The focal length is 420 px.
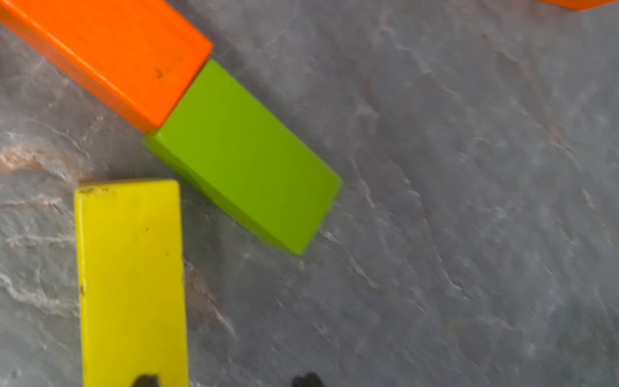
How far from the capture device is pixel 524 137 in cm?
24.9

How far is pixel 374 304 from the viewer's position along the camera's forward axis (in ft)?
0.655

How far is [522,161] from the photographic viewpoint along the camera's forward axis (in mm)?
249

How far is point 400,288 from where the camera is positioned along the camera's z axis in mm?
207

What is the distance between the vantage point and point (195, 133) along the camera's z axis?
0.402ft

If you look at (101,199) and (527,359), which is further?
(527,359)

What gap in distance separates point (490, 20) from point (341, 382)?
0.179 meters

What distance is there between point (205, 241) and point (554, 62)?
21.6cm

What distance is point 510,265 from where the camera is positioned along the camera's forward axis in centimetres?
24.6

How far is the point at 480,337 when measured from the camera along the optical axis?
23.6cm

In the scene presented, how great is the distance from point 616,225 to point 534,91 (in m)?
0.098

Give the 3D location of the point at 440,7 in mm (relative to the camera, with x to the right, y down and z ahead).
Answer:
(60, -83, 216)

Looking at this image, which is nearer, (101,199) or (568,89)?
(101,199)

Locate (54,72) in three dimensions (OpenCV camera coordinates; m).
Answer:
(-0.084, -0.037, 0.124)

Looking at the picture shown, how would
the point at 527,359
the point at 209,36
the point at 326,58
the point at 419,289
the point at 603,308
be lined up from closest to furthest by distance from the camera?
the point at 209,36, the point at 326,58, the point at 419,289, the point at 527,359, the point at 603,308

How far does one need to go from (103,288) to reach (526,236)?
218 mm

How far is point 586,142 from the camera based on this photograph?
27.7 cm
